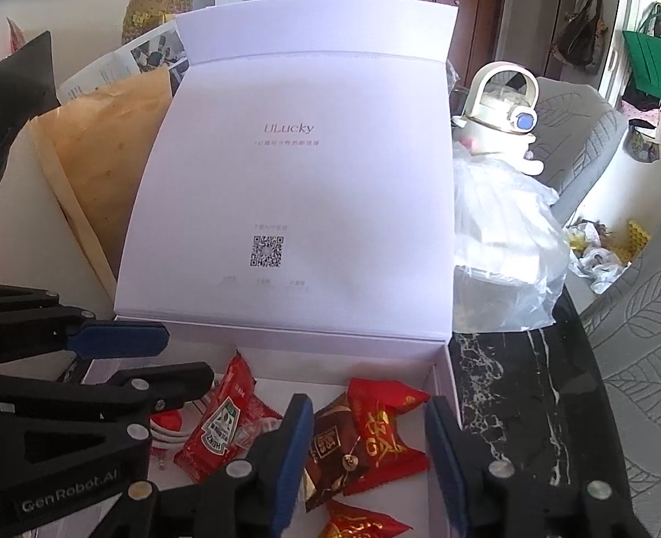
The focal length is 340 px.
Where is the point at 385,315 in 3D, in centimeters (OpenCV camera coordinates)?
(3.1, 2.6, 19.0)

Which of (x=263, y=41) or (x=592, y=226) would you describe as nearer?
(x=263, y=41)

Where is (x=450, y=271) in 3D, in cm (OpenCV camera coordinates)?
(7.0, 0.1, 19.2)

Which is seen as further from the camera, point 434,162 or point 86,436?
point 434,162

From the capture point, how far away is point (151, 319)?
20.1cm

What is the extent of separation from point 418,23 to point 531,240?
0.185 meters

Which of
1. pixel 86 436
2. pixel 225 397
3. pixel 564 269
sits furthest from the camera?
pixel 564 269

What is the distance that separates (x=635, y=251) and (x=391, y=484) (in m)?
2.225

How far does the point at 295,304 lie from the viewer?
194mm

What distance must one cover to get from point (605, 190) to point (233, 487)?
2.171 metres

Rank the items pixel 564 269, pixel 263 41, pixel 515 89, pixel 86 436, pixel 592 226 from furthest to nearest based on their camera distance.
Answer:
pixel 592 226 → pixel 515 89 → pixel 263 41 → pixel 564 269 → pixel 86 436

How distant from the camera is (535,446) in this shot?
18.3 centimetres

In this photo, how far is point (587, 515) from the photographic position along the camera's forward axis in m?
0.042

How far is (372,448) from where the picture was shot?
16.4 cm

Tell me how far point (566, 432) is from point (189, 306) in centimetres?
28.0

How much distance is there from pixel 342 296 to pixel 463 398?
0.389 feet

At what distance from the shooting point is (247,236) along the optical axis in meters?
0.205

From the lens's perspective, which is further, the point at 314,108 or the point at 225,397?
the point at 314,108

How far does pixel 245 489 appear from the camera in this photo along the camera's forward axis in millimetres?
67

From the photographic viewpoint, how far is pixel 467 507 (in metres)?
0.057

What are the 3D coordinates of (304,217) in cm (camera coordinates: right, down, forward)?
(-1.6, -3.1, 20.5)

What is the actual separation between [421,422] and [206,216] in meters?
0.190

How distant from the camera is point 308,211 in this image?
0.206m
